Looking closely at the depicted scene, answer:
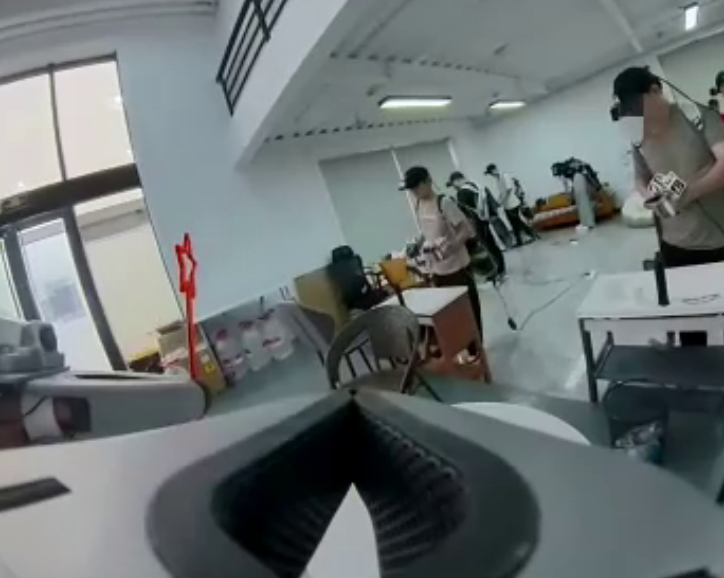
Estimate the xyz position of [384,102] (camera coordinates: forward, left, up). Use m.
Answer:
(3.067, -0.243, 1.996)

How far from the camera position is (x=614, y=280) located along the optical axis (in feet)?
4.19

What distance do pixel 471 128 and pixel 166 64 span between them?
545.1 centimetres

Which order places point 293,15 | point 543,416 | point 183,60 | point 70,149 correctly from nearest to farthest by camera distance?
point 543,416
point 293,15
point 70,149
point 183,60

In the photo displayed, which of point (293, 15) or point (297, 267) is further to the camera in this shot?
point (297, 267)

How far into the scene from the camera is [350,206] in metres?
4.79

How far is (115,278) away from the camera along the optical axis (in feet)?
11.20

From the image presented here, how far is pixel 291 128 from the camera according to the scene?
12.632 ft

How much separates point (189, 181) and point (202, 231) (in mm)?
669

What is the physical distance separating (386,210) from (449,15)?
318.9 cm

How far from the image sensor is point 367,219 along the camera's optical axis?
4941mm

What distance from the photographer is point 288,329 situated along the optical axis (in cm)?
362.8

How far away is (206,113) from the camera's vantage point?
356.4cm

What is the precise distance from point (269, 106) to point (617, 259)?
417.1cm

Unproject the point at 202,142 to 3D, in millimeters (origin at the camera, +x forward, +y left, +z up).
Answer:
(3583, 2081, 1827)

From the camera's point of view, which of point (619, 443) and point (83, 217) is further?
point (83, 217)

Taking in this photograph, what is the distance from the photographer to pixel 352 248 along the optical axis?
4823 millimetres

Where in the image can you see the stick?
(189,269)
